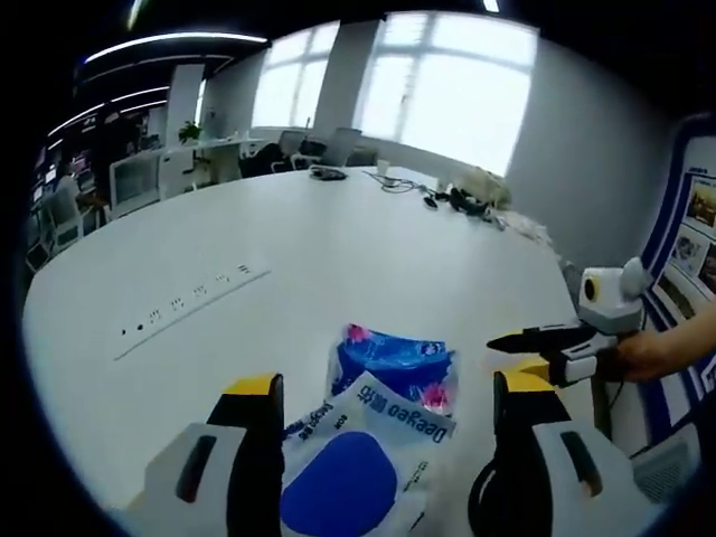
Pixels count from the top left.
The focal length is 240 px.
How far off is the white table at pixel 280,246 from whoever took this picture in cm? Roughly is fine. Answer: Approx. 41 centimetres.
Checking: how far is the white table at pixel 280,246 from point 446,302 in cm? Roughly is fine. Answer: Approx. 32 centimetres.
How far apart are point 507,134 and point 331,399 in real space, point to point in cm? Roughly is fine. Answer: Approx. 229 centimetres.
What's the camera depth reading for point 483,275 in cm? Roughly is fine. Answer: Approx. 49 centimetres.
From the viewpoint of this shot, is point 446,302 under 30 centimetres away? (yes/no) Answer: No.
